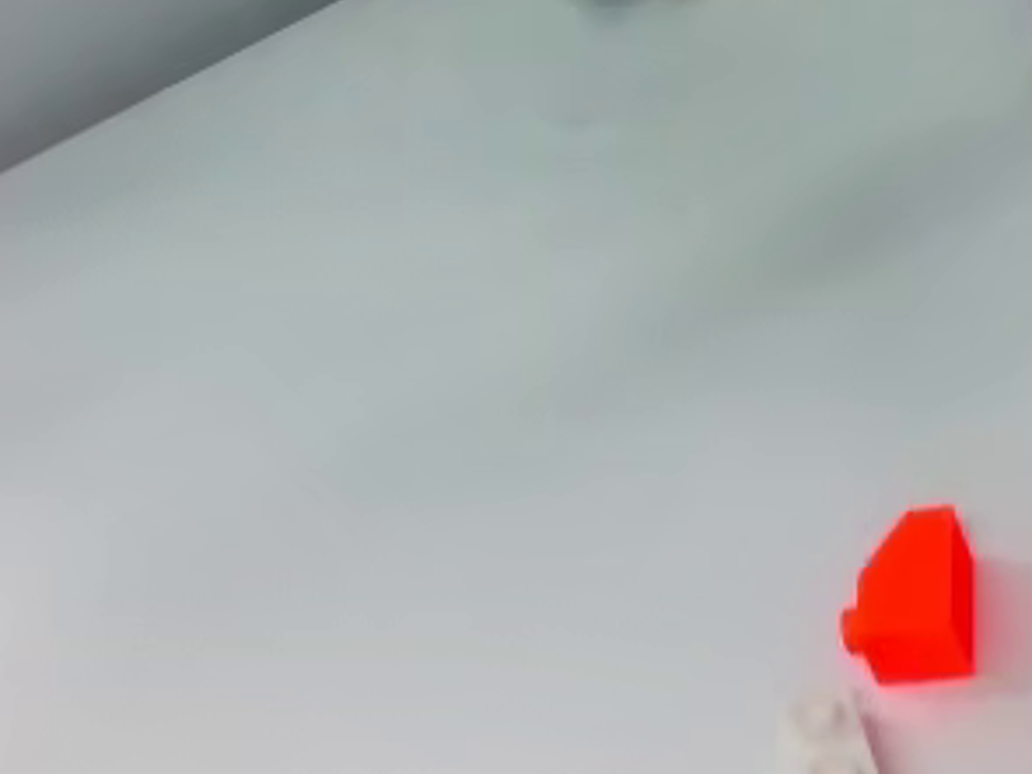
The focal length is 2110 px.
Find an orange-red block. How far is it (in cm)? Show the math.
Pixel: (904, 625)
Edges: (907, 513), (907, 681)
Size in pixels = 681 − 513 = 168 px
Physical size ≈ 3.2 cm
Distance = focal length × physical size ÷ size in pixels = 2110 × 3.2 ÷ 168 = 40.2 cm
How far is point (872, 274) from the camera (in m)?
0.51
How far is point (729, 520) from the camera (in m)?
0.46
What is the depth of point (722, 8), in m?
0.65
